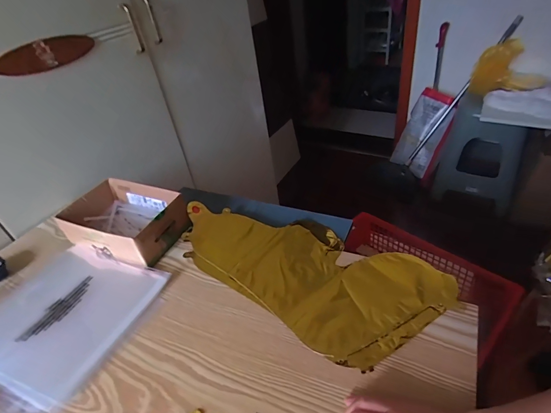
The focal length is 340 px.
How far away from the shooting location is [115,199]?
70.2 centimetres

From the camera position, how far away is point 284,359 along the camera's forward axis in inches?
16.53

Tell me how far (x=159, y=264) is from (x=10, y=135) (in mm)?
394

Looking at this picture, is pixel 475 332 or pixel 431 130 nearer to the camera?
pixel 475 332

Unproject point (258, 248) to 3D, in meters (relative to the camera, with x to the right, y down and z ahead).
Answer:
(-0.027, 0.071, 0.570)

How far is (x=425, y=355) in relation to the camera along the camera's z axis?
1.291 ft

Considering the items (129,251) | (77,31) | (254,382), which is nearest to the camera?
(254,382)

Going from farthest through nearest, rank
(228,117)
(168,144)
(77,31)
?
(228,117) > (168,144) > (77,31)

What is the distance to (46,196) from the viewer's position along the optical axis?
745mm

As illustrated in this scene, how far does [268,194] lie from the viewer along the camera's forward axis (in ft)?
5.723

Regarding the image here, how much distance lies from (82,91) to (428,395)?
0.852m

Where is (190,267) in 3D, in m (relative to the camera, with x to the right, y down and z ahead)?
(-0.138, 0.100, 0.568)

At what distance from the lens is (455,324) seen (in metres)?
0.420

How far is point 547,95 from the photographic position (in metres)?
1.674

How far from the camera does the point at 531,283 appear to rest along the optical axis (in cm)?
134.5

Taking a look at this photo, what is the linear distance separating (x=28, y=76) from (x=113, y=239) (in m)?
0.387

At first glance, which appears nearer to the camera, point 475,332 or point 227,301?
point 475,332

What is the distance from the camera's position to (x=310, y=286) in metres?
0.499

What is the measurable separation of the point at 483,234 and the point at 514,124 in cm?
59.6

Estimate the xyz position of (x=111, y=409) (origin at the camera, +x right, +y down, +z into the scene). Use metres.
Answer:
(-0.188, 0.235, 0.407)

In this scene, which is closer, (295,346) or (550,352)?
(295,346)

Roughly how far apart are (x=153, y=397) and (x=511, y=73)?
105.58 inches

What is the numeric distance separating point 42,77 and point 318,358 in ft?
2.387
